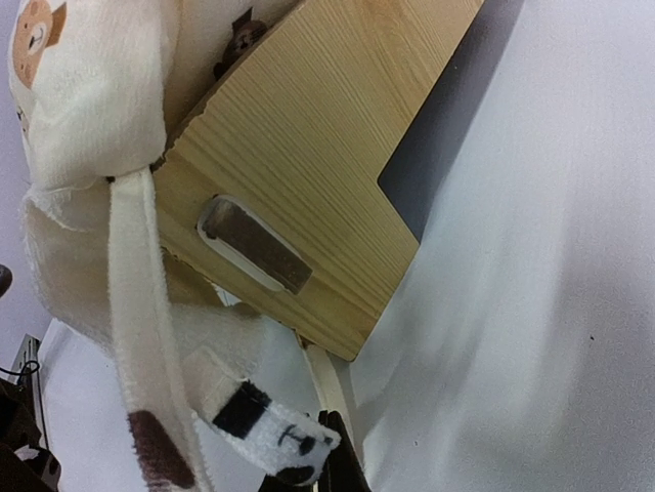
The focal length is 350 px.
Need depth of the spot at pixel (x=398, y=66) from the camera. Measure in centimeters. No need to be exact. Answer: 12
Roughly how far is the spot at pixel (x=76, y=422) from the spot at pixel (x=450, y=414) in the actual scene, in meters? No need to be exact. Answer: 0.37
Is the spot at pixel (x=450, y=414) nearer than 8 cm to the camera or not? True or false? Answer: false
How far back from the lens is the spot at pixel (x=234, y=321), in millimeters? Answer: 103
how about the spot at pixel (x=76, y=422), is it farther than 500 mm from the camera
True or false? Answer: false
